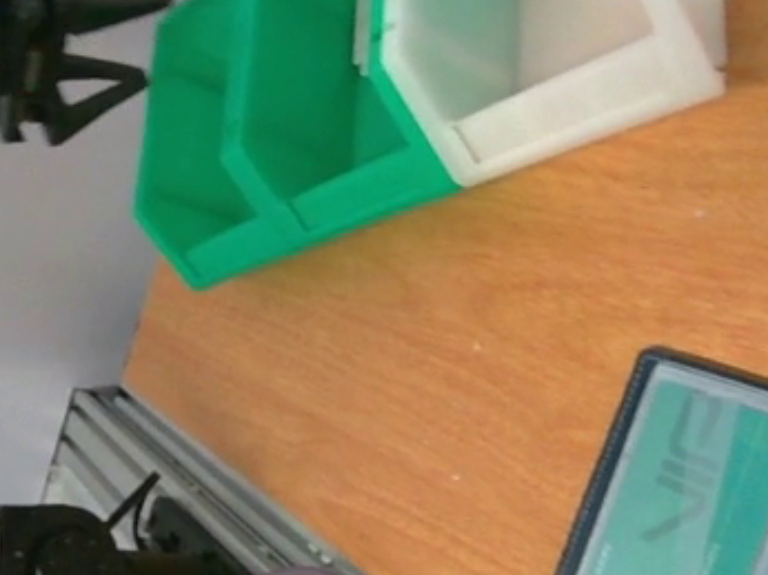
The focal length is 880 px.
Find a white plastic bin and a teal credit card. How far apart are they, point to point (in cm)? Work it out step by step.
White plastic bin: pixel (513, 67), depth ≈ 40.6 cm
Teal credit card: pixel (706, 467), depth ≈ 29.5 cm
Difference in the image plane ≈ 17.6 cm
Depth difference = 40.6 − 29.5 = 11.1 cm
Distance = √(difference in the image plane² + depth difference²) = √(17.6² + 11.1²) = 20.8 cm
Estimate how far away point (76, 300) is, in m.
0.763
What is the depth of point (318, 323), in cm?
51.0
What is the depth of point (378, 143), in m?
0.489
